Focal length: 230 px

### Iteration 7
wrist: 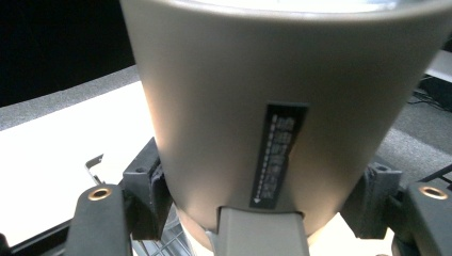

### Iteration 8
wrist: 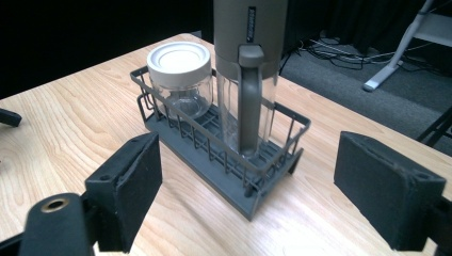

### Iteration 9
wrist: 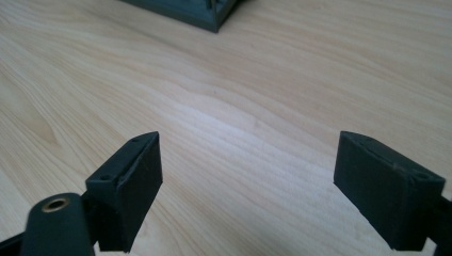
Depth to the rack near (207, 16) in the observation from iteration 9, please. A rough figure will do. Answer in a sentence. The range from the camera to the rack near (207, 16) in the observation from iteration 9 is 26 cm.
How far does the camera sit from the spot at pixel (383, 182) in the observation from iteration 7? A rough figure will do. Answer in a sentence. The spot at pixel (383, 182) in the observation from iteration 7 lies at roughly 7 cm from the camera.
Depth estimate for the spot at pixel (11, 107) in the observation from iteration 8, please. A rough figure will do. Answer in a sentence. The depth of the spot at pixel (11, 107) in the observation from iteration 8 is 42 cm.
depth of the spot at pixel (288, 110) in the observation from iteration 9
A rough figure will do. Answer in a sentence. Measured from the camera, the spot at pixel (288, 110) in the observation from iteration 9 is 19 cm away.
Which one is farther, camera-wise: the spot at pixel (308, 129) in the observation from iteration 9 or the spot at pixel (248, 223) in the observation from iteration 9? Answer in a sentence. Of the spot at pixel (308, 129) in the observation from iteration 9 and the spot at pixel (248, 223) in the observation from iteration 9, the one sitting further away is the spot at pixel (308, 129) in the observation from iteration 9.
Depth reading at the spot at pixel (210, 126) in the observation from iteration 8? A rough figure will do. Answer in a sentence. The spot at pixel (210, 126) in the observation from iteration 8 has a depth from the camera of 34 cm.
